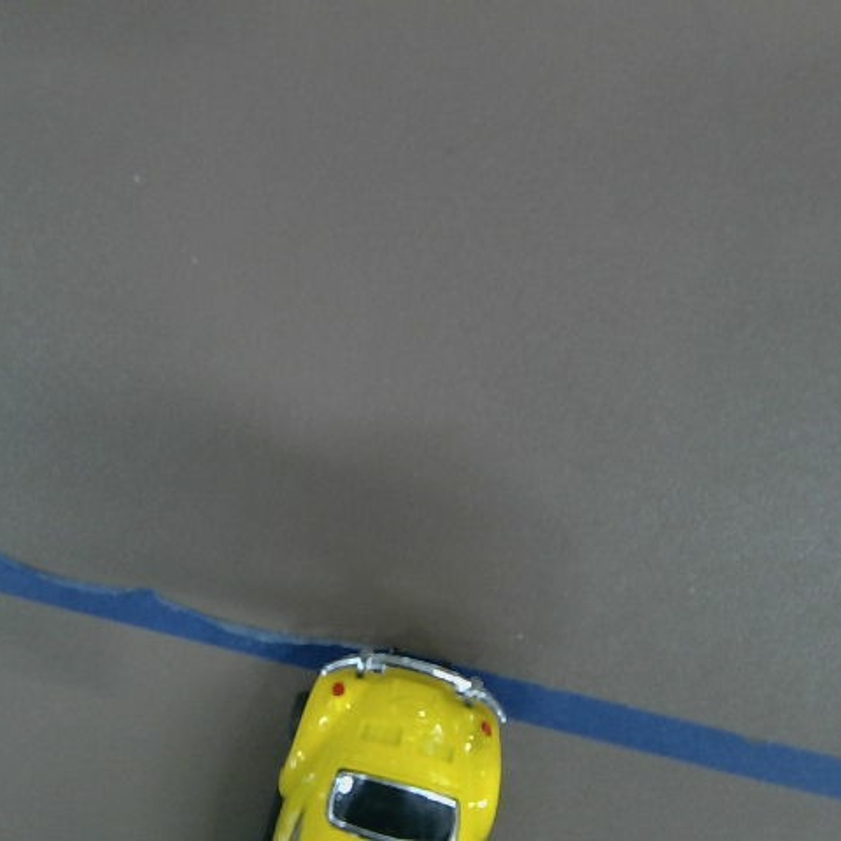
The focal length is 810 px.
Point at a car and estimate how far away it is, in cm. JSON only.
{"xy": [395, 757], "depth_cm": 16.4}
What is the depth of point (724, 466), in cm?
18.9
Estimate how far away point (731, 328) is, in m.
0.19
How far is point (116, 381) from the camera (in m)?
0.20
